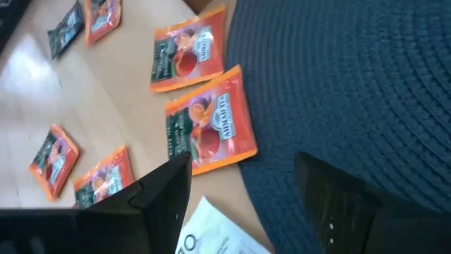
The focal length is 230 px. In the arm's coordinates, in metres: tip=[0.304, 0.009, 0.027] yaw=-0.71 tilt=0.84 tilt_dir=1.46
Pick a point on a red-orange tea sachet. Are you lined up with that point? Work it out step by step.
Red-orange tea sachet: pixel (208, 127)
Spot straight below the gripper: (272, 171)
Gap right in the image ≈ -0.044 m
Gap up in the image ≈ 0.032 m
Image right, in the arm's axes = (cos(yaw), sin(yaw)) = (cos(-0.71), sin(-0.71)) = (0.758, -0.652)
Image up, in the arm's axes = (-sin(yaw), cos(yaw)) = (0.652, 0.758)
Move = gap right * image right + gap up * image up = -0.044 * (0.758, -0.652) + 0.032 * (0.652, 0.758) = (-0.012, 0.053) m
New position = tip + move = (0.304, 0.009) + (-0.012, 0.053) = (0.292, 0.062) m
Distance to move = sqrt((-0.012)^2 + 0.053^2) = 0.054 m
Lined up (within 0.02 m)? 0.054 >= 0.02, so no
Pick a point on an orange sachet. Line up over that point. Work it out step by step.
Orange sachet: pixel (108, 177)
Spot straight below the gripper: (272, 171)
Gap right in the image ≈ -0.152 m
Gap up in the image ≈ 0.002 m
Image right, in the arm's axes = (cos(yaw), sin(yaw)) = (cos(-0.71), sin(-0.71)) = (0.758, -0.652)
Image up, in the arm's axes = (-sin(yaw), cos(yaw)) = (0.652, 0.758)
Move = gap right * image right + gap up * image up = -0.152 * (0.758, -0.652) + 0.002 * (0.652, 0.758) = (-0.114, 0.101) m
New position = tip + move = (0.304, 0.009) + (-0.114, 0.101) = (0.190, 0.110) m
Distance to move = sqrt((-0.114)^2 + 0.101^2) = 0.152 m
Lined up before the move (within 0.02 m)? 0.152 >= 0.02, so no
